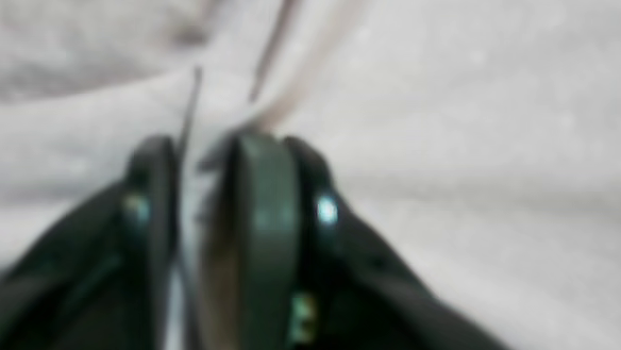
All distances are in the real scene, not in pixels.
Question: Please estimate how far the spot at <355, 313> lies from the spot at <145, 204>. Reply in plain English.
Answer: 3.7cm

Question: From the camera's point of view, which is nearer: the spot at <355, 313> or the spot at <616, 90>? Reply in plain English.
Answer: the spot at <355, 313>

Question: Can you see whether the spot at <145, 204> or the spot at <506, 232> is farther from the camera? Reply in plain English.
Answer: The spot at <506, 232> is deeper.

